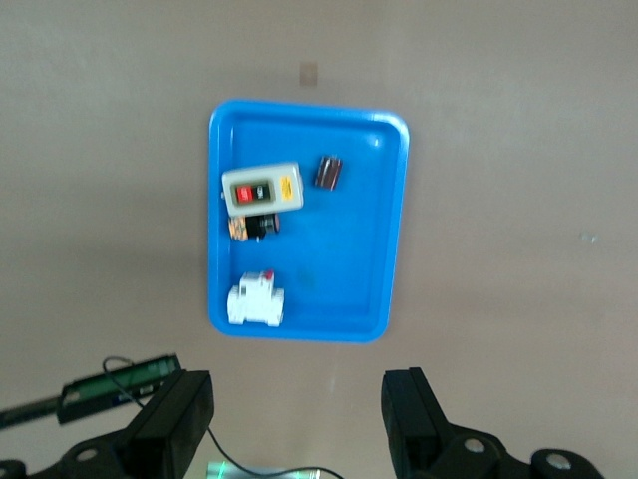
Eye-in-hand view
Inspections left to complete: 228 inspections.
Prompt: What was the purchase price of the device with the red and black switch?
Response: The photo cannot show that.

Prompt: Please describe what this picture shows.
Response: The picture shows a blue tray on a beige surface, holding a grey box with a red and black switch, a white device with a red part, and two small dark cylindrical objects, with black gripper fingers visible at the bottom.

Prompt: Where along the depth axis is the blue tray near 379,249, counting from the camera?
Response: It's roughly 56.5 centimeters from the lens.

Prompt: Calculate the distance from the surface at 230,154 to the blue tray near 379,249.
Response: Roughly 25.0 centimeters in a straight line.

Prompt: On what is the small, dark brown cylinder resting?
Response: The small, dark brown cylinder is resting on a blue tray.

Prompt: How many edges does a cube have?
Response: A cube has twelve edges.

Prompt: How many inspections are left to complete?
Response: There are 228 inspections left to complete.

